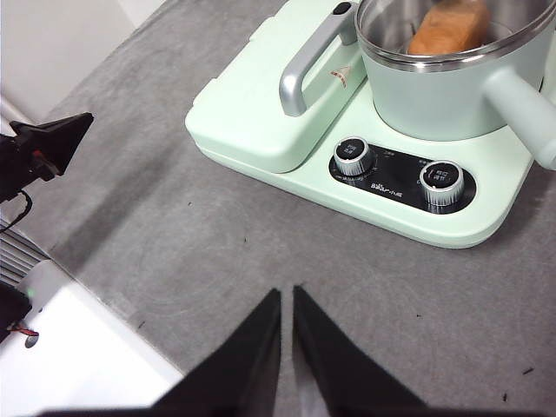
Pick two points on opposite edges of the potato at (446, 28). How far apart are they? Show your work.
True size ≈ 5.9 cm
Opposite edges: (418, 28), (487, 28)
Size in the image = 487 − 418 = 69 px
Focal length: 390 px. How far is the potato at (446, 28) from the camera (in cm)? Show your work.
Distance = focal length × true size / size in the image = 390 × 5.9 / 69 = 33.3 cm
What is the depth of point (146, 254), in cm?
48.2
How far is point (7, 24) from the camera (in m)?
1.135
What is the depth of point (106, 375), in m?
0.406
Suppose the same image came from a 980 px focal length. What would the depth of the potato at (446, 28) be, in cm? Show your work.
Distance = focal length × true size / size in the image = 980 × 5.9 / 69 = 83.8 cm
